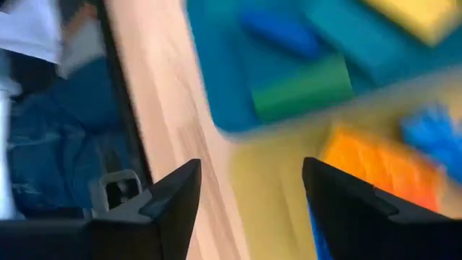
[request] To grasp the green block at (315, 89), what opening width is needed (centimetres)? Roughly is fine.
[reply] 3 cm
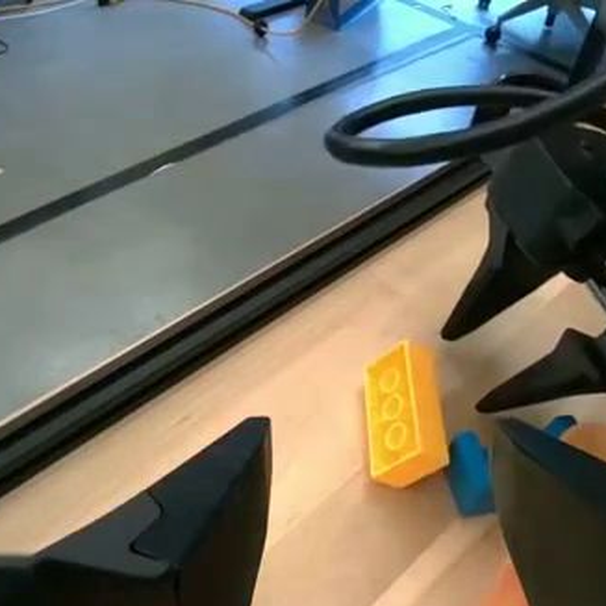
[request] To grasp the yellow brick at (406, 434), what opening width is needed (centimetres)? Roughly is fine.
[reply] 4 cm
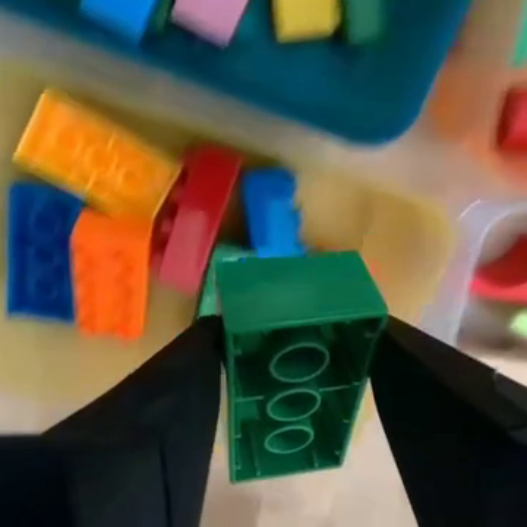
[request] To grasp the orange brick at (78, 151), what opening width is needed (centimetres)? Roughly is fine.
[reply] 3 cm
